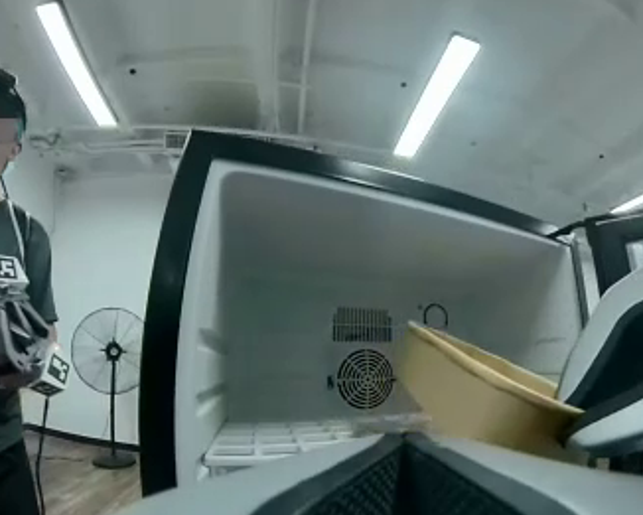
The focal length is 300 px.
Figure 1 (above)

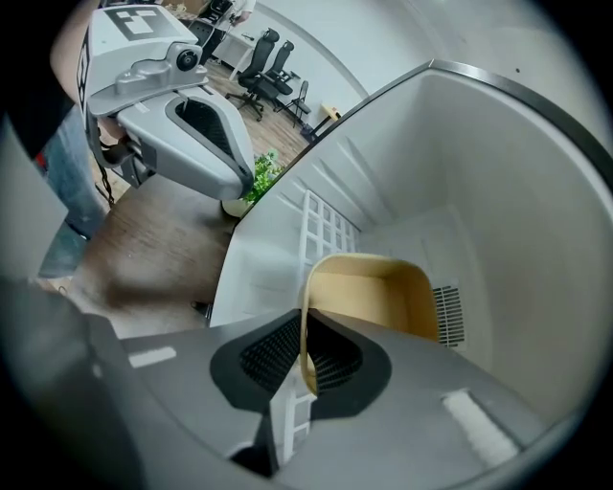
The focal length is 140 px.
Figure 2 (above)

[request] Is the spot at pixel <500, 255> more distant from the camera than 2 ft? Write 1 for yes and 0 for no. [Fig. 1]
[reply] 0
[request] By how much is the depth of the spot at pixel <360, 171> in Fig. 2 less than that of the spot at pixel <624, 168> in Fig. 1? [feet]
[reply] 8.9 ft
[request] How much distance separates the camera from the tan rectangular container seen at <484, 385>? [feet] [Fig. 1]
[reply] 0.4 ft
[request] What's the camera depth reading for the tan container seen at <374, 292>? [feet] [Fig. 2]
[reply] 0.5 ft
